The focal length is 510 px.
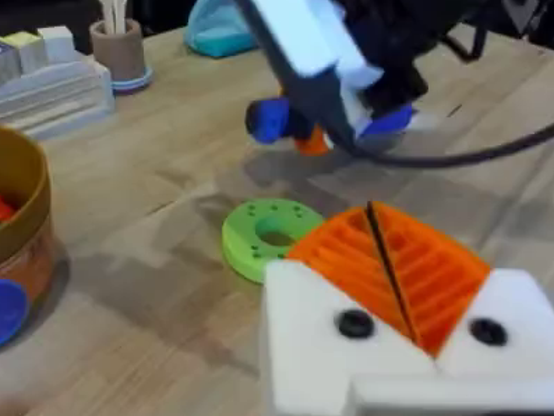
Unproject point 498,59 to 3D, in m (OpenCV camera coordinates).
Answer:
(0.339, -0.228, 0.803)

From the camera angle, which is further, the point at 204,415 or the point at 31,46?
the point at 31,46

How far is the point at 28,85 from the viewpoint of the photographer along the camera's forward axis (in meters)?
0.491

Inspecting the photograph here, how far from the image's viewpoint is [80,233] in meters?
0.403

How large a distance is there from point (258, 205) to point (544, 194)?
0.296 meters

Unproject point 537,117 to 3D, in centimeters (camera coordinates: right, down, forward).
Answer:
(32.4, -11.3, 65.8)

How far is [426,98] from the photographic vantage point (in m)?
0.669

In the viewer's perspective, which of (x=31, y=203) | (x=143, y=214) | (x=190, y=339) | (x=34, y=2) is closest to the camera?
(x=31, y=203)

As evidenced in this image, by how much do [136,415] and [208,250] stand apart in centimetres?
14.4

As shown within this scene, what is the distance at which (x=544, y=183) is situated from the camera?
1.767ft

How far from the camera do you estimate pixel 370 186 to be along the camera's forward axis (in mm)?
500

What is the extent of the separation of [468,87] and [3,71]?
1.890 ft

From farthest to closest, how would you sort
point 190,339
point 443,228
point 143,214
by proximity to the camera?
point 443,228
point 143,214
point 190,339

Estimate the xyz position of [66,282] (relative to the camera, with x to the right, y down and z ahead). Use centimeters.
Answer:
(-15.4, 5.4, 36.1)

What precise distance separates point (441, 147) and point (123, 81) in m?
0.371

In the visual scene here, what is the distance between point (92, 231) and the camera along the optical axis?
0.407m

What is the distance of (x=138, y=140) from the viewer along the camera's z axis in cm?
52.0

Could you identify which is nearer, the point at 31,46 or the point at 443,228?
the point at 443,228

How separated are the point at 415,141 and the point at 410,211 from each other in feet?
0.428

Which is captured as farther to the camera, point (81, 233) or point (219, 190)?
point (219, 190)

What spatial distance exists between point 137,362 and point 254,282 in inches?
4.13

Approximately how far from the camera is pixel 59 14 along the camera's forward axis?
3.074 metres

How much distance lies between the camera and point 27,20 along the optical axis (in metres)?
2.967
